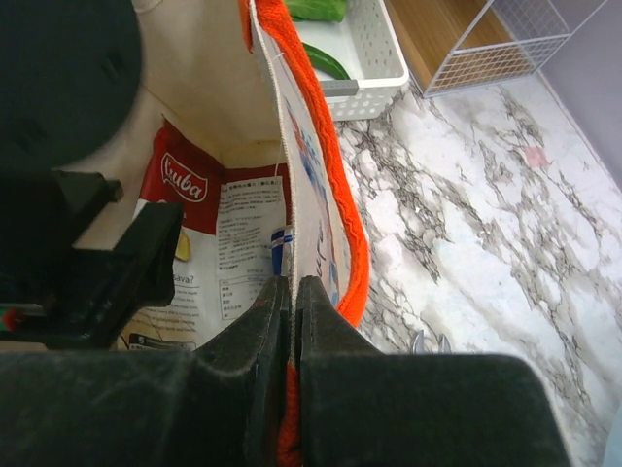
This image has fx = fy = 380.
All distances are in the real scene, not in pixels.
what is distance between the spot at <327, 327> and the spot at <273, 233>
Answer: Roughly 29.4 centimetres.
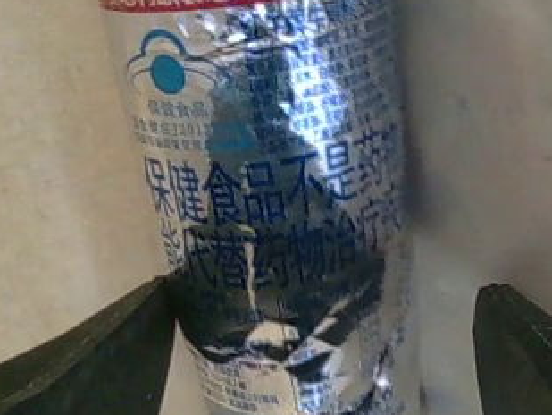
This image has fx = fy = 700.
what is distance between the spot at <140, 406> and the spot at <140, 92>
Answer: Roughly 5.4 centimetres.
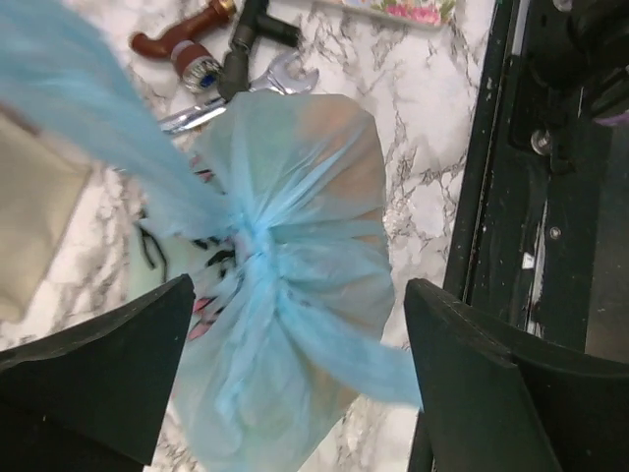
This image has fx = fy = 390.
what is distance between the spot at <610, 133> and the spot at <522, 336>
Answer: Roughly 45.8 centimetres.
